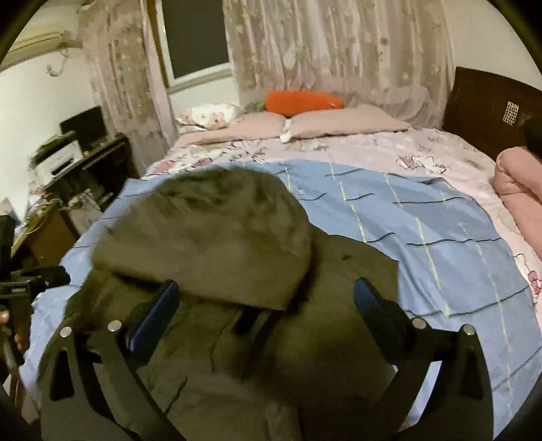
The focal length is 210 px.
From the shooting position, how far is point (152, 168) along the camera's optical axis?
97.7 cm

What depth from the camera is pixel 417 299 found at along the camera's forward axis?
9.87 inches

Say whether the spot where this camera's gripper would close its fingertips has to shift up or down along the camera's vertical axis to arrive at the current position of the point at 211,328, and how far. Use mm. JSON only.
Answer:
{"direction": "down", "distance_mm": 81}

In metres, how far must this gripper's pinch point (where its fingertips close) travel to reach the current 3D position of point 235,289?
0.107

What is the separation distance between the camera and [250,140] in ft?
3.419

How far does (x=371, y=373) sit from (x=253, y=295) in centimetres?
15.9

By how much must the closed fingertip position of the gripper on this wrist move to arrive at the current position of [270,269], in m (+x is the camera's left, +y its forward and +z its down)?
(-0.002, 0.112, 0.021)

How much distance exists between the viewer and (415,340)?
0.178 feet

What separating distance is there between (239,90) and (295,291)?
1381 millimetres

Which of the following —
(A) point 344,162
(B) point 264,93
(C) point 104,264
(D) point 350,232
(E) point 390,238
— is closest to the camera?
(C) point 104,264

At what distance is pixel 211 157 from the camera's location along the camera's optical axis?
2.928 ft

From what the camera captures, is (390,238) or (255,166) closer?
(390,238)

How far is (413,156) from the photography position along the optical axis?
0.668 metres

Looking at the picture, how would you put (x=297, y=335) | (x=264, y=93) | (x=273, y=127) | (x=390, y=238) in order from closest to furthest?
(x=297, y=335) → (x=390, y=238) → (x=273, y=127) → (x=264, y=93)

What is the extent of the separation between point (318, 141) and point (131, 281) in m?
0.907

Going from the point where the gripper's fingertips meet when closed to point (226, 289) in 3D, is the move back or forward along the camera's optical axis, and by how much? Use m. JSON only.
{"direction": "forward", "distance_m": 0.092}

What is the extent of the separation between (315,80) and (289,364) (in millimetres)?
1442

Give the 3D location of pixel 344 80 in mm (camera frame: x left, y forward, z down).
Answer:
(-497, 1074, -917)

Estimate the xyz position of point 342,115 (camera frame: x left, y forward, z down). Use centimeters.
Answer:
(-41.4, 100.4, -58.8)

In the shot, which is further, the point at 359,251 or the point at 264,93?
the point at 264,93

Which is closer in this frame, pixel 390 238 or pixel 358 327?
pixel 358 327

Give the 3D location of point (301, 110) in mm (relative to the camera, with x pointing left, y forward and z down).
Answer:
(-202, 1122, -662)

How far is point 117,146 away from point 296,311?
187.9cm

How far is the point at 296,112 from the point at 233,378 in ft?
4.196

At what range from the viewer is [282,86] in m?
1.167

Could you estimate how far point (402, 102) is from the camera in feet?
3.413

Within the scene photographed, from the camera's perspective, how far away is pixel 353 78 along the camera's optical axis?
3.444 ft
